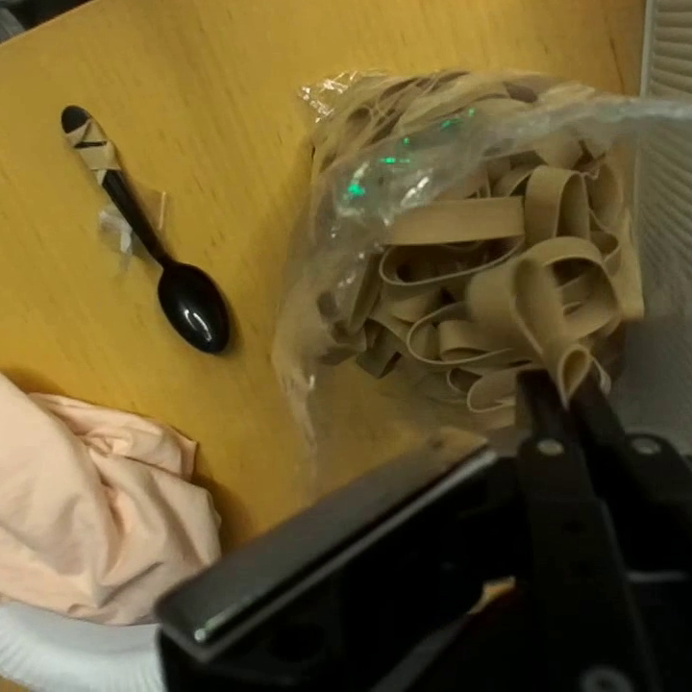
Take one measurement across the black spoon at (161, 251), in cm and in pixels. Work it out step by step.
Actual size ≈ 15.5 cm
Opposite edges: (74, 106), (221, 350)
Size in pixels = sqrt((221 - 74)^2 + (350 - 106)^2) = 285 px
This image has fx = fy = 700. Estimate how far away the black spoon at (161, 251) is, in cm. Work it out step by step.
Distance from the camera = focal length * actual size / size in pixels = 700 * 15.5 / 285 = 38.1 cm
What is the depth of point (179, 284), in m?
0.413
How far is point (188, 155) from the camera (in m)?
0.393
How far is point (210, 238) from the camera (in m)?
0.412
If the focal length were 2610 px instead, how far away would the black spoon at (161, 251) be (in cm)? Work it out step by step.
Distance from the camera = focal length * actual size / size in pixels = 2610 * 15.5 / 285 = 141.9 cm
